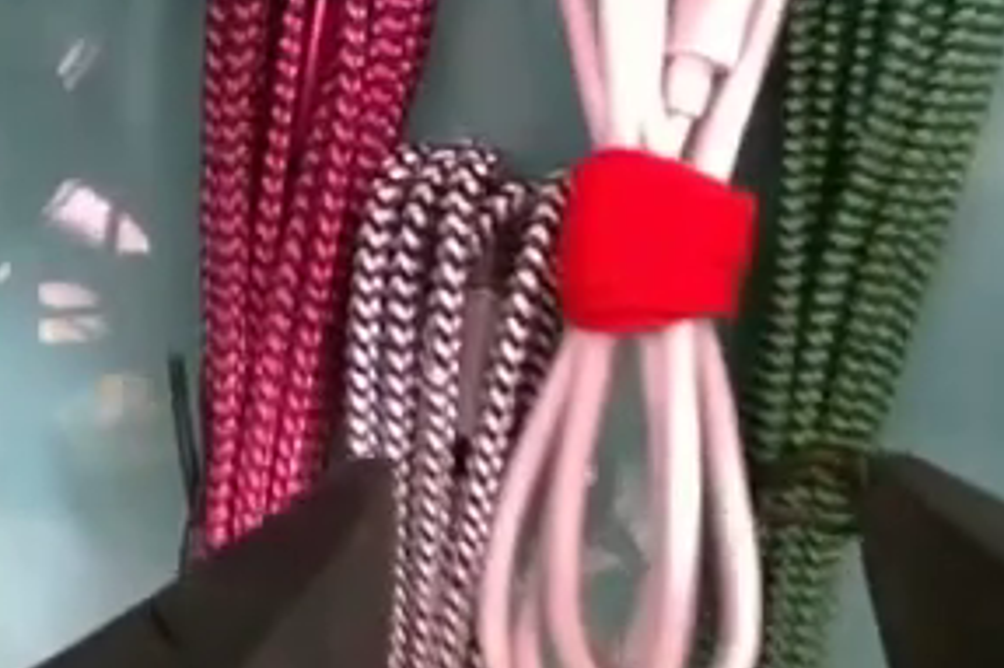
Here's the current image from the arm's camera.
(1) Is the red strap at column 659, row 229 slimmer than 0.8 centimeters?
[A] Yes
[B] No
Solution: [B]
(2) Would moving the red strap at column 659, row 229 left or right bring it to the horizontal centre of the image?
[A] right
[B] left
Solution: [B]
